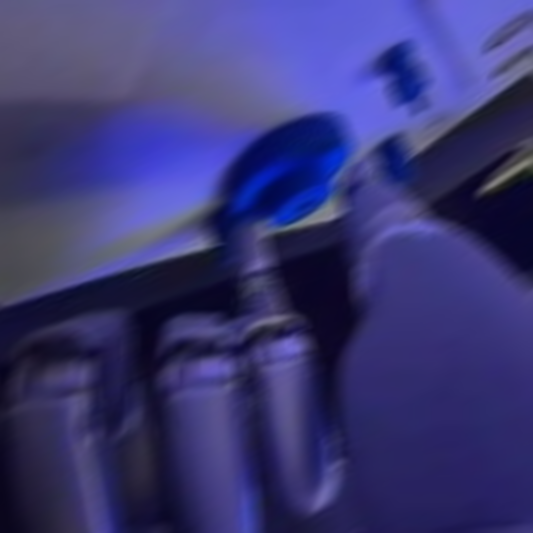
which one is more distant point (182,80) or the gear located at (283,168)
the gear located at (283,168)
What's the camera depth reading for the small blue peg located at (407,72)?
about 10.7 centimetres
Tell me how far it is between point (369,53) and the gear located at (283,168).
about 5.1 centimetres
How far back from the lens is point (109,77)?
about 7.1 centimetres
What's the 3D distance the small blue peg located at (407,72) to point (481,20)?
about 3.8 centimetres
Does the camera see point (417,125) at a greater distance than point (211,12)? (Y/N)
Y
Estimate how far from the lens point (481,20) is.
about 9.6 centimetres
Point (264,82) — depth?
about 10.1 centimetres
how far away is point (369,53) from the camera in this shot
about 10.7 centimetres
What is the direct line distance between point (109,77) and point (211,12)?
about 2.7 centimetres
